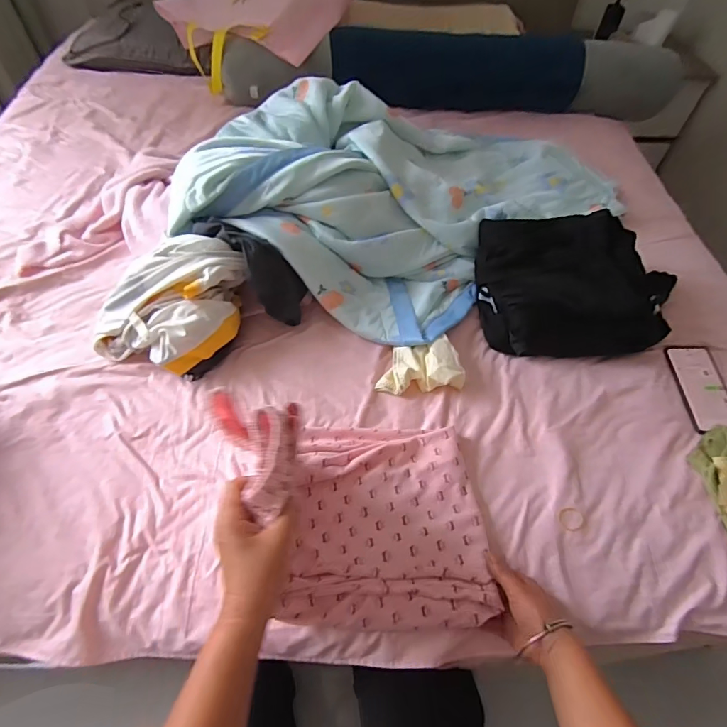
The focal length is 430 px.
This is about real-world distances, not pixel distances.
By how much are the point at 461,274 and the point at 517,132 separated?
27.08 inches

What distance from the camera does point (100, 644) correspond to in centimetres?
52.5

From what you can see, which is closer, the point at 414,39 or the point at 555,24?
the point at 414,39

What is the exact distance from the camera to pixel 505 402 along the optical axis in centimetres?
69.4

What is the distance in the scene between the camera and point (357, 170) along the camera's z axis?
2.588 feet

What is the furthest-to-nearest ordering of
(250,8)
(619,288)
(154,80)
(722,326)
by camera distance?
1. (154,80)
2. (250,8)
3. (722,326)
4. (619,288)

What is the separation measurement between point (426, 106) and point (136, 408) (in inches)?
46.92

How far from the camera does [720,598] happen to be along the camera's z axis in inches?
21.37

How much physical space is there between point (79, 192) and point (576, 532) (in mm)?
1188

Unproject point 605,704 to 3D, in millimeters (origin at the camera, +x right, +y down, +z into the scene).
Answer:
(222, 314, 398)

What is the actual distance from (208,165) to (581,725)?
2.889 feet

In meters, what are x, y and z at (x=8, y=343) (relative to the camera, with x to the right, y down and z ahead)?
(-0.600, -0.033, 0.730)

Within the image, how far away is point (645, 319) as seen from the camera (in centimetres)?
74.3

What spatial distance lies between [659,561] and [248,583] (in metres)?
0.518

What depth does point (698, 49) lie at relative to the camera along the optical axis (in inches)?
66.63

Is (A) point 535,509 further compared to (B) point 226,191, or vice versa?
(B) point 226,191

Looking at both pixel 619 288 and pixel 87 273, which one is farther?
pixel 87 273

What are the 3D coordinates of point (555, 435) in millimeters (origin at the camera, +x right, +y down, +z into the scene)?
(293, 110, 660)

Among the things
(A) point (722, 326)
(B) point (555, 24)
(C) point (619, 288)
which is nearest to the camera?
(C) point (619, 288)

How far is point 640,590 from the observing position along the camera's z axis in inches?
21.53

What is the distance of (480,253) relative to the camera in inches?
31.86

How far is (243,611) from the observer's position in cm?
36.6

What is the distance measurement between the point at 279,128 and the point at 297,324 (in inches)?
15.45
